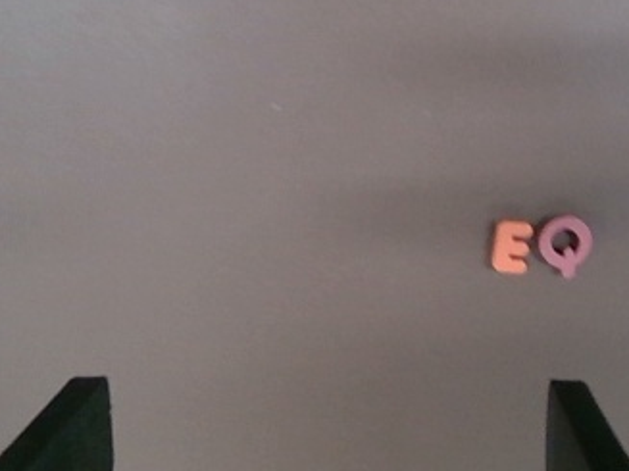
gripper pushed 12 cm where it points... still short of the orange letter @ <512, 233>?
yes
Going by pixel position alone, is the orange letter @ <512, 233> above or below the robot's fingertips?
In the frame, the orange letter @ <512, 233> is above the robot's fingertips.
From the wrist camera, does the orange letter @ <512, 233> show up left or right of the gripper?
For the orange letter @ <512, 233>, it's right.
